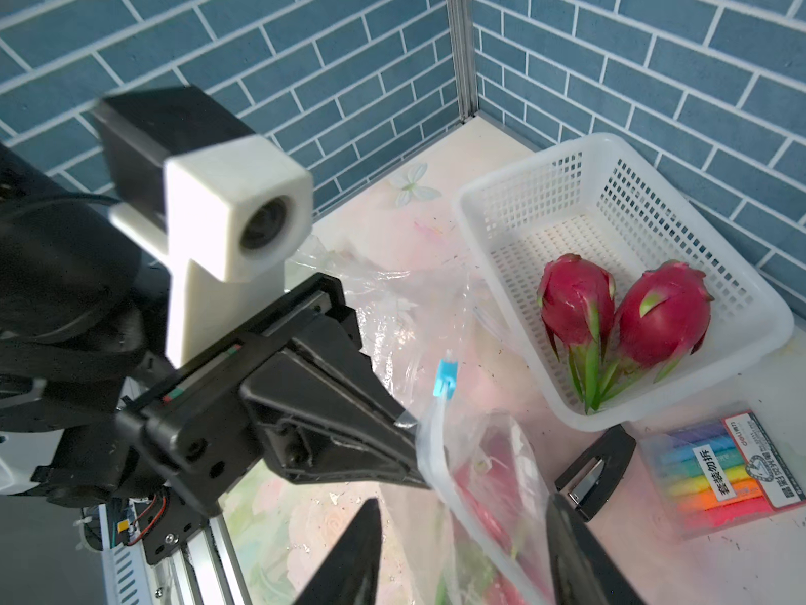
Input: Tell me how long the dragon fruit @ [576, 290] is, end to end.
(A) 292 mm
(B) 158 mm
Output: B
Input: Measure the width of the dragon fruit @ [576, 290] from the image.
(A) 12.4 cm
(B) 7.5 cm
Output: B
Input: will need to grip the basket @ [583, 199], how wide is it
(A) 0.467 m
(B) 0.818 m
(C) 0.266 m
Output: C
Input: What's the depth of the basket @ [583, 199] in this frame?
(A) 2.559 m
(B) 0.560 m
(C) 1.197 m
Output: B
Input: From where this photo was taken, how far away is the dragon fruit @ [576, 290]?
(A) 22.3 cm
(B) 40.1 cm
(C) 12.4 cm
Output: B
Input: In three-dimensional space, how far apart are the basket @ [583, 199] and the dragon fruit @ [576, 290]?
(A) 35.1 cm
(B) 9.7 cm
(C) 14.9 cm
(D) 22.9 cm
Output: D
